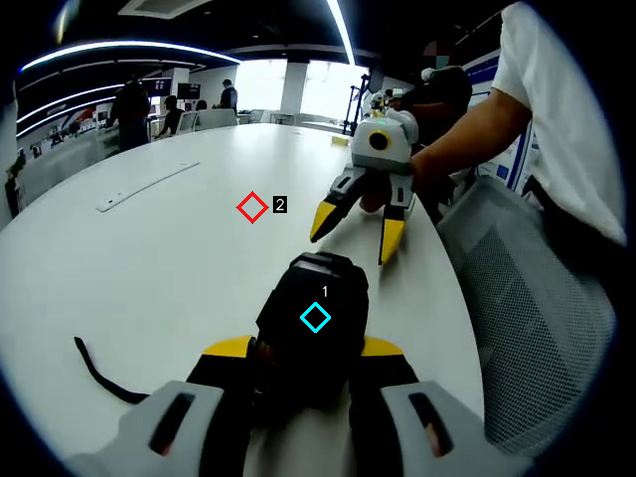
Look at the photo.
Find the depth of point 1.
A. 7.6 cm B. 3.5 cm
A.
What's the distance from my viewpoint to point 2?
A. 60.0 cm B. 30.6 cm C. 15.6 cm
B.
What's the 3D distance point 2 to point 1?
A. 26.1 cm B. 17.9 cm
A.
